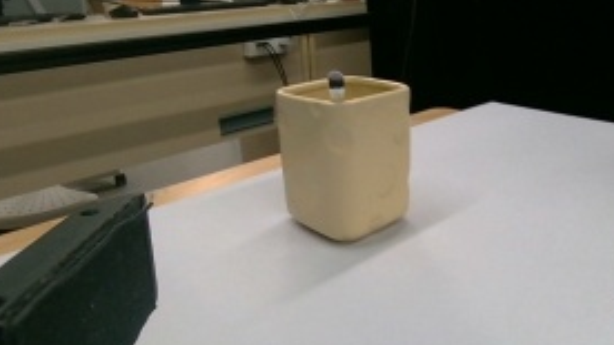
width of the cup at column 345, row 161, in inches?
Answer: Best guess: 3.8in.
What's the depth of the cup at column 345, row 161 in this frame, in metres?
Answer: It's roughly 0.332m from the lens.
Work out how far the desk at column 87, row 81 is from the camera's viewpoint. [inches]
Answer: About 52.2in from the camera.
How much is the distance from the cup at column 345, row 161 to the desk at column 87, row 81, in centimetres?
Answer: It comes to 123.5cm.
